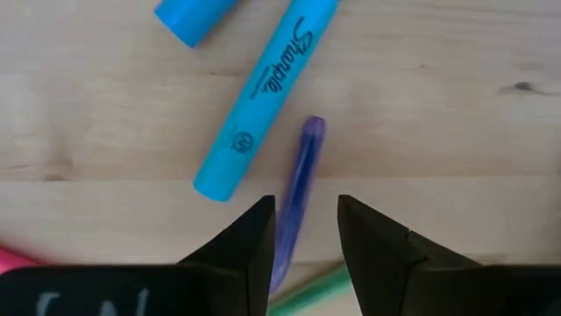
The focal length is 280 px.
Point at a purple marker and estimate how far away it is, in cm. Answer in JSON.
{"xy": [302, 167], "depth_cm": 13.6}
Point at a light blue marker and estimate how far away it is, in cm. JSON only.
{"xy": [267, 92], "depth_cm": 11.4}
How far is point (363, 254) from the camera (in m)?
0.081
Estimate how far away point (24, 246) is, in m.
0.139
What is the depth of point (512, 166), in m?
0.148
